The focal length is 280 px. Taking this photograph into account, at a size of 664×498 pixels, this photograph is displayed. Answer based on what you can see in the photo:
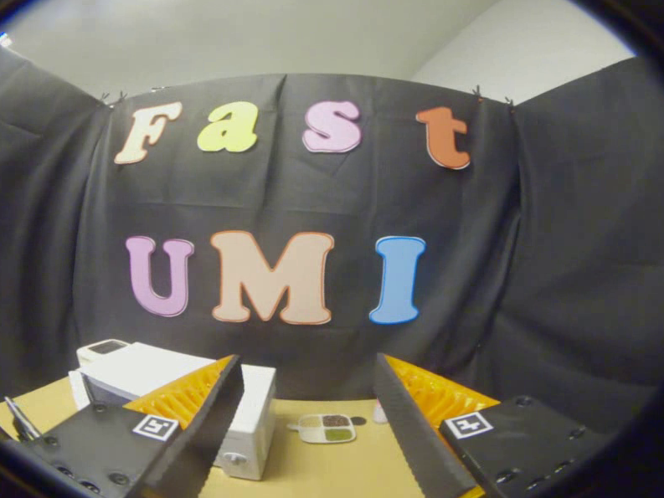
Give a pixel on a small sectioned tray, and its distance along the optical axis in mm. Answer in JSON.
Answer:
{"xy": [327, 428], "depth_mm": 626}

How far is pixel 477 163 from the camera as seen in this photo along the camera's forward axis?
2.705ft

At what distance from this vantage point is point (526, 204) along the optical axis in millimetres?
777

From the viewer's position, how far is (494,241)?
0.808 meters

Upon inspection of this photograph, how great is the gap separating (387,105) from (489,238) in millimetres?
642

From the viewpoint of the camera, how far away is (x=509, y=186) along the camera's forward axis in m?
0.793

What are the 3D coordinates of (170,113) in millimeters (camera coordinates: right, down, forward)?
(-636, -621, 799)

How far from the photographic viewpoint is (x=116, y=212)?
76.6 centimetres

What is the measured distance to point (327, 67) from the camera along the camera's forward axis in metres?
1.900

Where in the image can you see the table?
(327,482)

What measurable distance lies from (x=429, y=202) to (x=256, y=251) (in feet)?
1.903

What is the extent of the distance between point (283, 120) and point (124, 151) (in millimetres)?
678

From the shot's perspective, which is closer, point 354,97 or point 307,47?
point 354,97

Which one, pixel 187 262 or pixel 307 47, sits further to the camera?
pixel 307 47

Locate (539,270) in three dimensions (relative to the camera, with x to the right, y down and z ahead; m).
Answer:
(0.681, 0.082, 0.680)

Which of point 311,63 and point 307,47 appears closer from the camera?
point 307,47

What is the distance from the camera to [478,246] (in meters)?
0.800

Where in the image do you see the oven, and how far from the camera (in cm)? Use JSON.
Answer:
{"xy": [251, 420], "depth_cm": 37.5}

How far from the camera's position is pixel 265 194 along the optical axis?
2.626 feet

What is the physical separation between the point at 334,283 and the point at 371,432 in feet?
1.791
